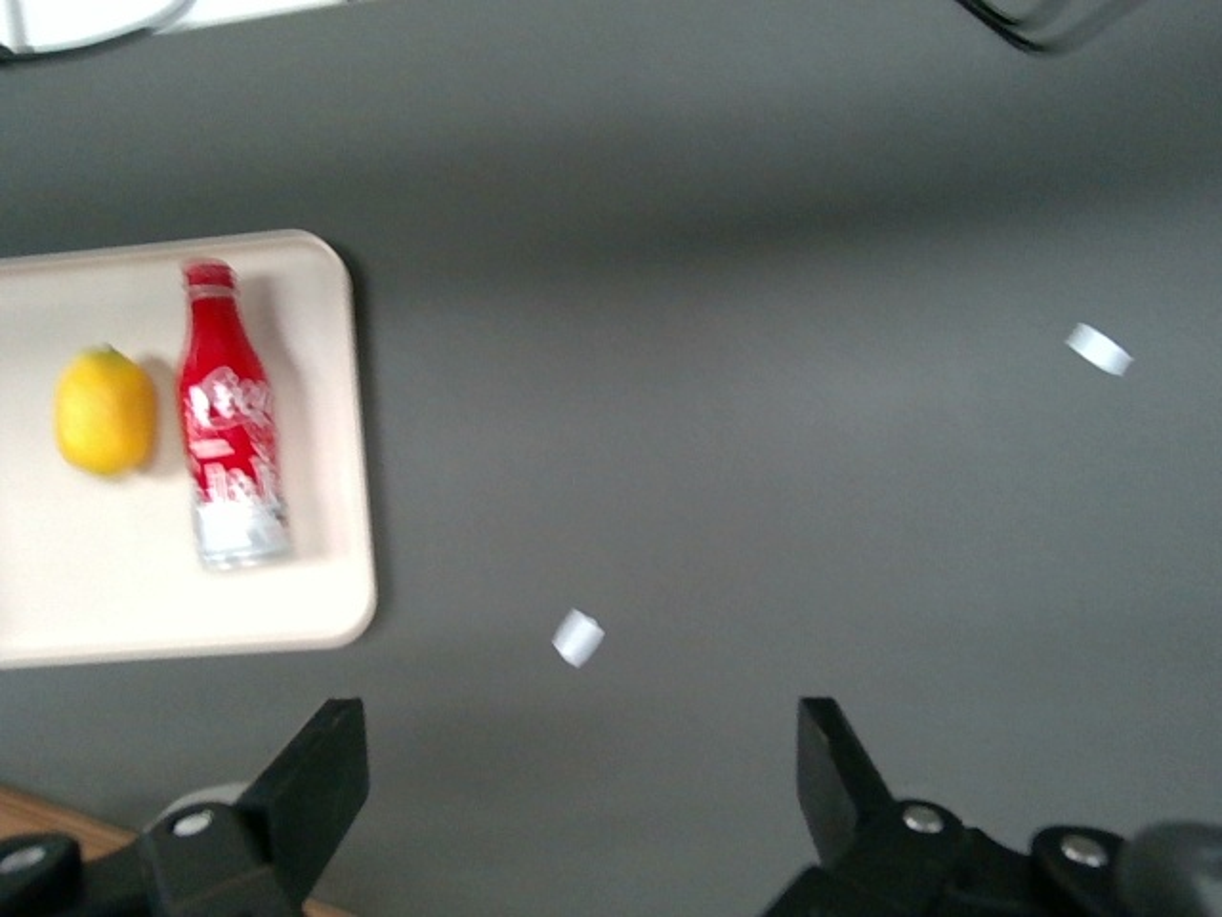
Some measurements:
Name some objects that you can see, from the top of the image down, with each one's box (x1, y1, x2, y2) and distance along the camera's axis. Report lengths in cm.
- white tray: [0, 231, 374, 667]; 48.3 cm
- red coca-cola bottle: [178, 260, 290, 569]; 44.3 cm
- small white block: [1065, 323, 1132, 376]; 46.2 cm
- yellow lemon: [55, 346, 157, 476]; 44.1 cm
- small white block: [552, 609, 603, 667]; 47.3 cm

